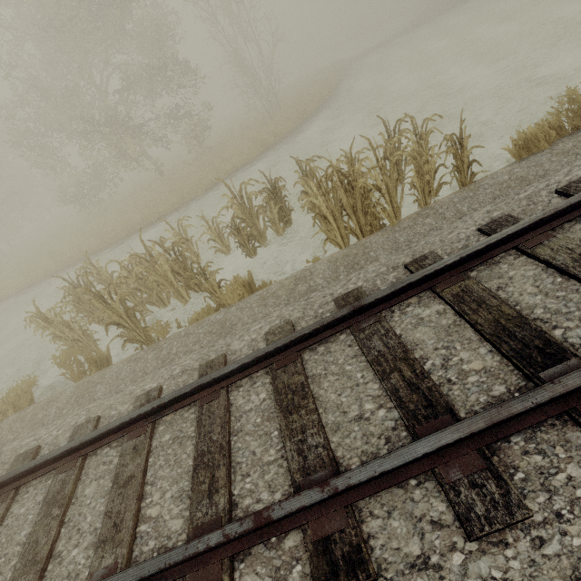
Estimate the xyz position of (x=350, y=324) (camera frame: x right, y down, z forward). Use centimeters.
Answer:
(68, 38, 327)

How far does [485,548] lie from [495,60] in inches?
642

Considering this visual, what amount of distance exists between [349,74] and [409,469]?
3160 cm

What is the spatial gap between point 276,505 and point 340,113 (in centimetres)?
1800

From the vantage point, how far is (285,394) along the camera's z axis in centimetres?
297

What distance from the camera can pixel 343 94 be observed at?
1953 centimetres

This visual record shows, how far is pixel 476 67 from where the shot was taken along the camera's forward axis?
1202 centimetres

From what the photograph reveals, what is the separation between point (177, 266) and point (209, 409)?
4296 mm

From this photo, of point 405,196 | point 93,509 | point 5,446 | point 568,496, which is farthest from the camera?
point 405,196

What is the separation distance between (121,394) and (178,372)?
1020mm

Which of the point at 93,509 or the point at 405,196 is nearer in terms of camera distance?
the point at 93,509

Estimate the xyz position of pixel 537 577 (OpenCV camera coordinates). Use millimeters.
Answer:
(1318, 1531, 1548)

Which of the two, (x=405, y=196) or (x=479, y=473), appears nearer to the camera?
(x=479, y=473)

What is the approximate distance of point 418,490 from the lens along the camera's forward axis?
201cm

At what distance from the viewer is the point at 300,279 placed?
4723 mm

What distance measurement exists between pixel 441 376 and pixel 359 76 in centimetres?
2686

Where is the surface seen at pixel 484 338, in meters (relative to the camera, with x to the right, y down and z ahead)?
(1.72, 0.42, 2.58)

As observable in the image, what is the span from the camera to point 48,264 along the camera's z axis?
16234 mm

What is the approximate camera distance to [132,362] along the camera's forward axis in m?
4.98

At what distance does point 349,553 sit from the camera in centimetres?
188

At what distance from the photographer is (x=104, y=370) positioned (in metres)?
5.21

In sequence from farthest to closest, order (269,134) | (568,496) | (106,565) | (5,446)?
(269,134) > (5,446) > (106,565) > (568,496)

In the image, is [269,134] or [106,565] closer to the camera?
[106,565]
